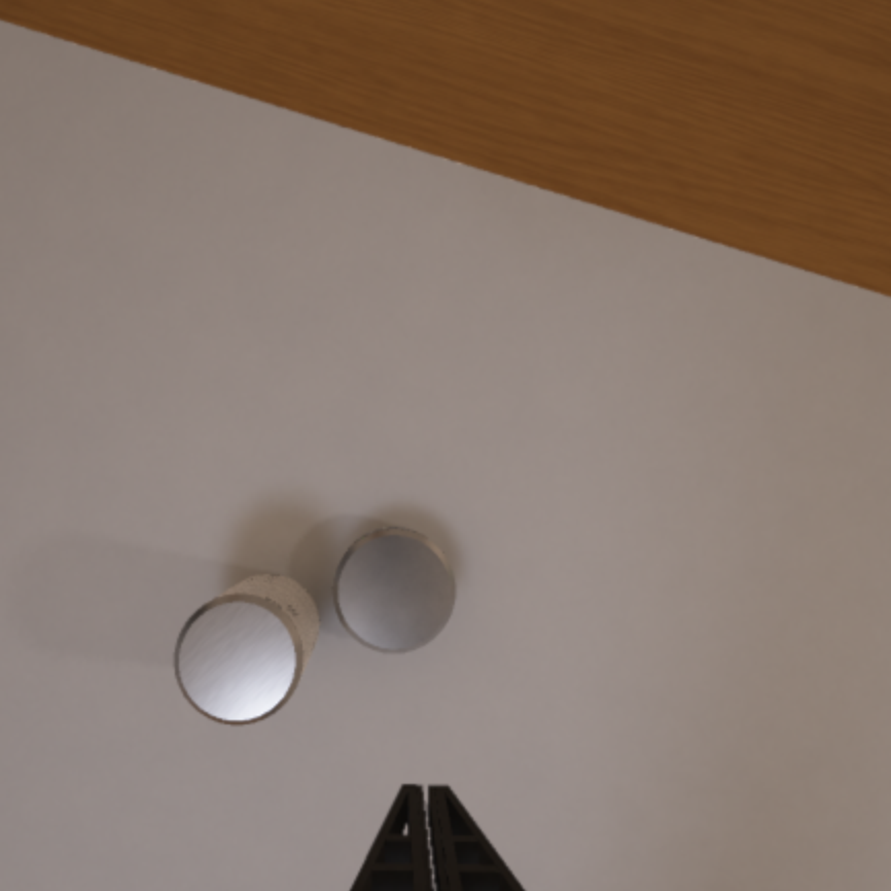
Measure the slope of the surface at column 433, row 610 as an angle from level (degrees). 1
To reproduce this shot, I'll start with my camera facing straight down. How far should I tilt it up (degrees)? 7
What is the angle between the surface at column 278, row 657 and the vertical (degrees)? 90
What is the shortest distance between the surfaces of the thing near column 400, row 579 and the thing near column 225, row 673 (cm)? 1.5
